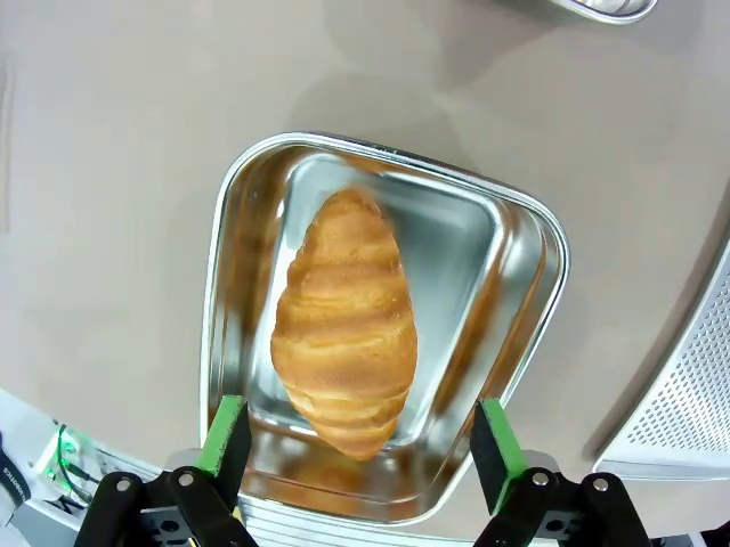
**Determine whether the croissant is narrower than 20 cm. Return JSON.**
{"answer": true}

**How much distance lies between the container @ column 533, row 256 and the croissant @ column 346, row 320, point to point? [centimeters] Return JSON.**
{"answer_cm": 8.1}

**For this image, determine the depth of the croissant. [centimeters] Return JSON.**
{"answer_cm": 16.9}

